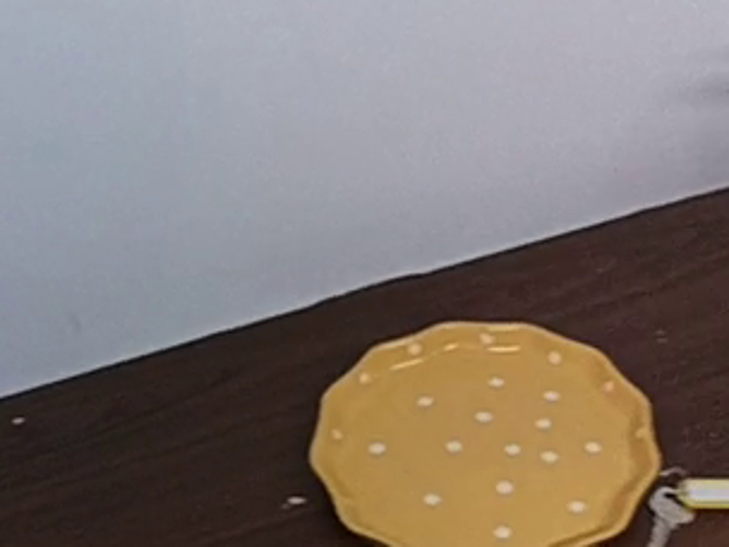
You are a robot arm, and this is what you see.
Q: From this vantage point, how far off is the surface at (701, 488)? A rough figure will do. Answer in a sentence.
A: The depth of the surface at (701, 488) is 42 cm.
Q: Is the surface at (339, 212) more than 100 cm from where the picture was taken?
A: No
Q: The surface at (339, 212) from the surface at (68, 193), distance? A rough figure will do. Answer in a sentence.
A: The distance from the surface at (339, 212) to the surface at (68, 193) is 19 cm.
Q: Identify whichever of the surface at (68, 193) and the surface at (339, 301) lies farther from the camera. Answer in a sentence.
A: Of the surface at (68, 193) and the surface at (339, 301), the one farther from the camera is the surface at (339, 301).
Q: The surface at (133, 224) and the surface at (701, 488): distance? A rough figure will do. Answer in a sentence.
A: The surface at (133, 224) and the surface at (701, 488) sit about 39 cm from each other.
